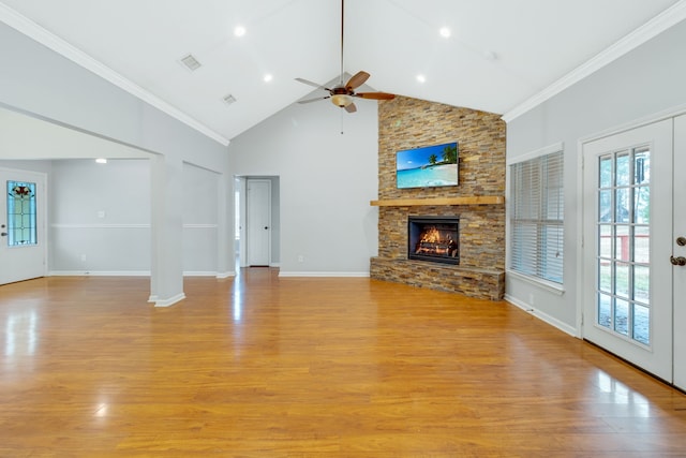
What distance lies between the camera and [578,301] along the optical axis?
11.5ft

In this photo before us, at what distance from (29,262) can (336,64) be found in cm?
701

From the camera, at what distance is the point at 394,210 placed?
677cm

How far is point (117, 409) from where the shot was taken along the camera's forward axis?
2.22 m

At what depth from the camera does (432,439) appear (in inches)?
75.3

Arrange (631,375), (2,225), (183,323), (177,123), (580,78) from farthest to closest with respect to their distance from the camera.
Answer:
(2,225) > (177,123) > (183,323) > (580,78) > (631,375)

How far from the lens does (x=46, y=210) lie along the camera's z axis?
7102mm

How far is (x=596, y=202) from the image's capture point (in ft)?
10.7

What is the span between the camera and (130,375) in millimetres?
2709

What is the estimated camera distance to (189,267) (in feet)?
24.1

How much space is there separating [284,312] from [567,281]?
10.8 ft

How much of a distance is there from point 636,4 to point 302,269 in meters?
6.12

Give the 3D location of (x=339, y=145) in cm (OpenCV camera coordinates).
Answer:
(-8, -172, 715)

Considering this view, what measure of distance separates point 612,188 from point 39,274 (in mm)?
9418

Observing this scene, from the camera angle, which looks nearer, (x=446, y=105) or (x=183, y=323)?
(x=183, y=323)

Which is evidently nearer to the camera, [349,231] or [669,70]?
[669,70]

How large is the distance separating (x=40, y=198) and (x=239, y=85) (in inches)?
201

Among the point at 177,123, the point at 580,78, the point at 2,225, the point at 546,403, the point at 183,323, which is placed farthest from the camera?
the point at 2,225

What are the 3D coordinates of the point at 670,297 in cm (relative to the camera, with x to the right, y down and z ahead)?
(236, 49, 250)

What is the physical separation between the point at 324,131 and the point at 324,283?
311cm

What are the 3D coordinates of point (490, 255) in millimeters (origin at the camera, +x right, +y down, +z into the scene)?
(2285, 415, 5391)

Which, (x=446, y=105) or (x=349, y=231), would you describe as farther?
(x=349, y=231)

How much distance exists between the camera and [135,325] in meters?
4.00
